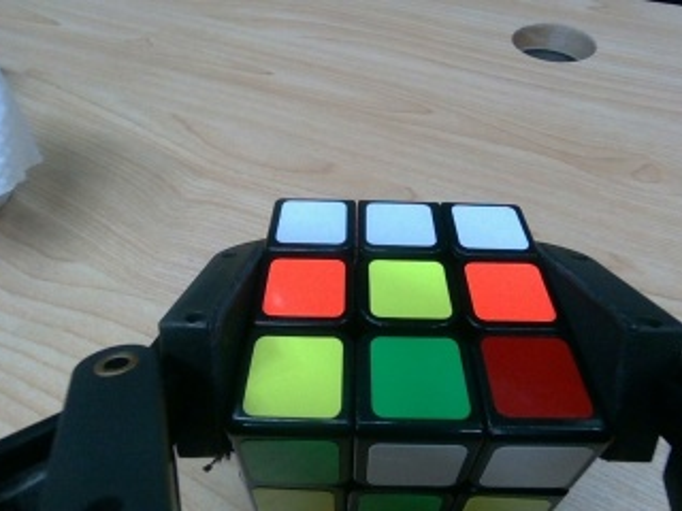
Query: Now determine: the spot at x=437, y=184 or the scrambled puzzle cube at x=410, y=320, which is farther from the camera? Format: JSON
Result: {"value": "spot at x=437, y=184"}
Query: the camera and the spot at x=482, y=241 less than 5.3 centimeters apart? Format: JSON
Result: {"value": false}
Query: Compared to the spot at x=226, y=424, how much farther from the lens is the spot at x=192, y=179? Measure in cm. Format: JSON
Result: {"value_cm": 14.7}
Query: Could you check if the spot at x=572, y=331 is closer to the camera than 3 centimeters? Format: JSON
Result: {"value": false}
